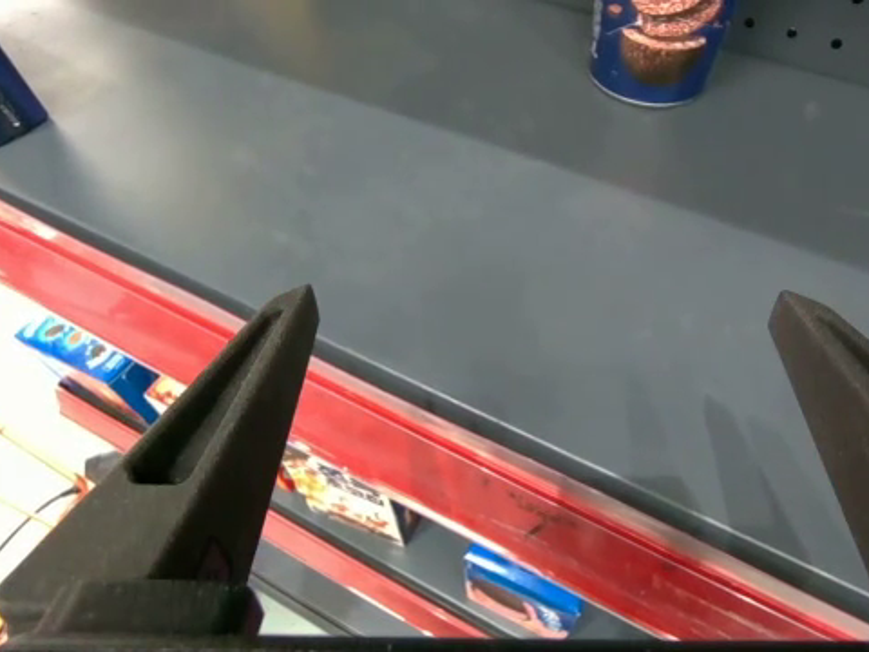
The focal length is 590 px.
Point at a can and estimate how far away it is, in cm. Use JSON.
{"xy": [656, 47], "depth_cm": 32.5}
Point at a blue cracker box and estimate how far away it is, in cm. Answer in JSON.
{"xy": [506, 587], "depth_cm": 49.6}
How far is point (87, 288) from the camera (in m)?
0.285
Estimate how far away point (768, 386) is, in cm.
24.7
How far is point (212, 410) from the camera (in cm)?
9.1
